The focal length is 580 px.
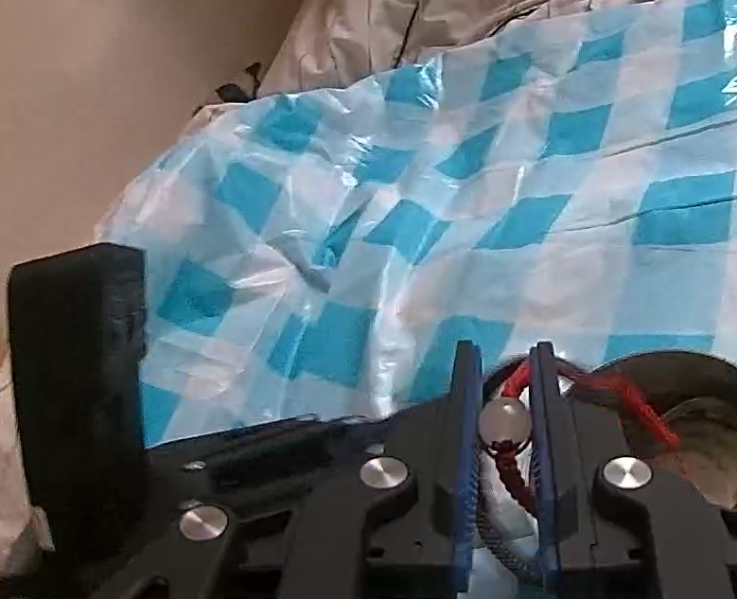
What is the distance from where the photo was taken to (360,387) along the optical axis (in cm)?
37.1

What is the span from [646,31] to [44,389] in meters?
0.500

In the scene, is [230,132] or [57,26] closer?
[230,132]

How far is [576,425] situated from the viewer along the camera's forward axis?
0.311 feet

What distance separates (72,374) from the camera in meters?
0.131

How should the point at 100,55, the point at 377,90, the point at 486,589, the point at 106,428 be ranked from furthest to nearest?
1. the point at 100,55
2. the point at 377,90
3. the point at 486,589
4. the point at 106,428

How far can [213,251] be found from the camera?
1.602 feet

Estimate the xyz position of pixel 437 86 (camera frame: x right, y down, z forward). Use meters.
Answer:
(0.071, -0.231, 0.603)

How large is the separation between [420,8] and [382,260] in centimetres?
45.2

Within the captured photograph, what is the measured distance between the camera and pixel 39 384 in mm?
129

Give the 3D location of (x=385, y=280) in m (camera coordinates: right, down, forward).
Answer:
(0.012, -0.013, 0.413)

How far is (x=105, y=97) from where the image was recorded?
0.785m

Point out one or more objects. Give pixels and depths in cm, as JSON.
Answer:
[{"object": "white bead", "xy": [505, 421], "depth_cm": 11.6}]

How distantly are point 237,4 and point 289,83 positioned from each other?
30.1cm

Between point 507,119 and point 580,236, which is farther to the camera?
point 507,119

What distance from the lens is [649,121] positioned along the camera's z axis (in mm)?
364

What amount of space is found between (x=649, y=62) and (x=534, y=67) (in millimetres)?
138

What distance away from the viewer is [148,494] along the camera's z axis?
16.2cm
